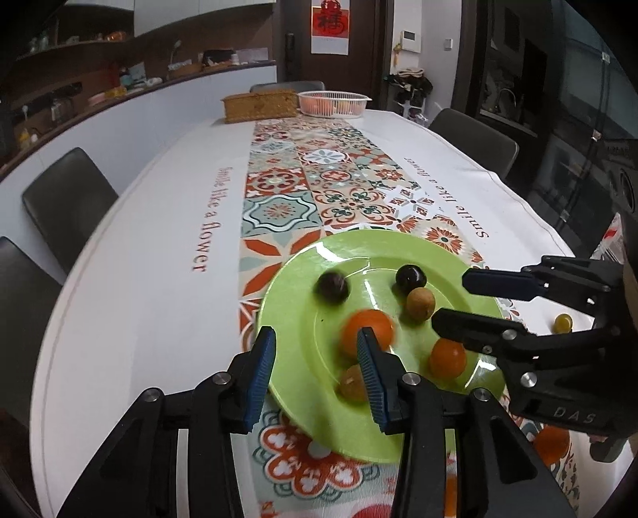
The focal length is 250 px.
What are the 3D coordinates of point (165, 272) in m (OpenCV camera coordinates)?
(-0.170, 0.002, 0.240)

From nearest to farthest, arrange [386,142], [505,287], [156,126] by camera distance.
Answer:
[505,287], [386,142], [156,126]

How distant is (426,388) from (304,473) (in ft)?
0.38

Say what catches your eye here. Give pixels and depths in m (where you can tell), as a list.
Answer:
- dark plum (331, 288): 0.201 m
- big orange (373, 320)

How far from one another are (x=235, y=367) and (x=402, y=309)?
160 millimetres

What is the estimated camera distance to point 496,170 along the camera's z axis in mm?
471

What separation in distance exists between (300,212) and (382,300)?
0.16m

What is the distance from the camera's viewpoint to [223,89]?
4.112 feet

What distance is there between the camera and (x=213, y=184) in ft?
1.23

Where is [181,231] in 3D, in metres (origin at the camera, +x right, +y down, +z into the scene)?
(-0.179, -0.053, 0.289)

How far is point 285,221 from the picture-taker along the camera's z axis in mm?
298

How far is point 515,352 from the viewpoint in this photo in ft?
0.24

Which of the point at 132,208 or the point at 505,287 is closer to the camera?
the point at 505,287

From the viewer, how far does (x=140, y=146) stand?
102.9 centimetres

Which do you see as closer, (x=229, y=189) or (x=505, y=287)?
(x=505, y=287)

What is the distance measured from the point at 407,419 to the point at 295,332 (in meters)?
0.12

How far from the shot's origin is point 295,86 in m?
0.88

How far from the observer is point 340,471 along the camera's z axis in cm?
12.2
